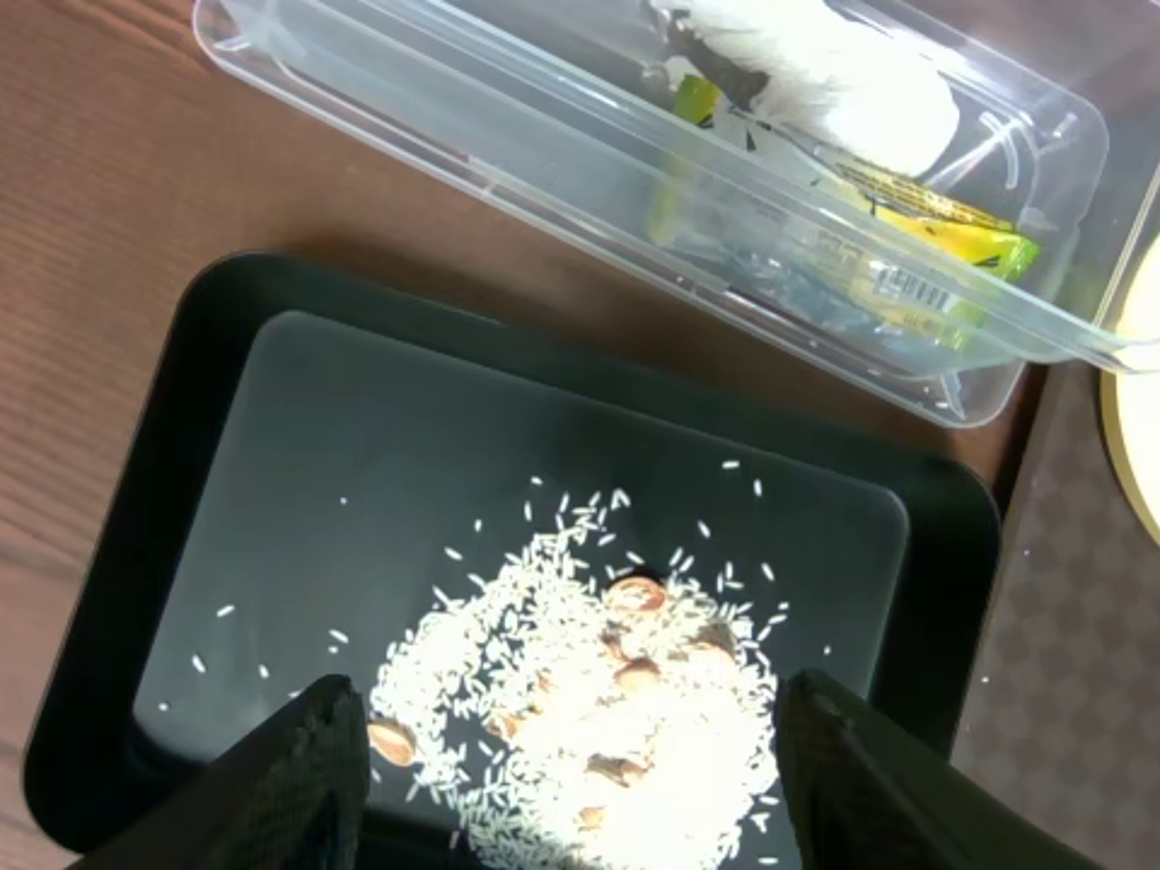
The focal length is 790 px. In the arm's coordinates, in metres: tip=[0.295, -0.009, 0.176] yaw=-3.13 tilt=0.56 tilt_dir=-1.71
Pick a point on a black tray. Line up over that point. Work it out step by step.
Black tray: at (361, 414)
Spot straight below the gripper: (512, 581)
Offset right in the image ≈ -0.054 m
Offset up in the image ≈ 0.058 m
Image right, in the arm's axes = (cos(yaw), sin(yaw)) = (cos(-3.13), sin(-3.13)) = (-1.000, -0.012)
Image up, in the arm's axes = (-sin(yaw), cos(yaw)) = (0.012, -1.000)
Move = offset right * image right + offset up * image up = -0.054 * (-1.000, -0.012) + 0.058 * (0.012, -1.000) = (0.055, -0.057) m
Goal = tip + move = (0.295, -0.009) + (0.055, -0.057) = (0.350, -0.066) m
Distance to move = sqrt(0.055^2 + (-0.057)^2) = 0.079 m
Lined up before moving (within 0.02 m)? 0.079 >= 0.02, so no
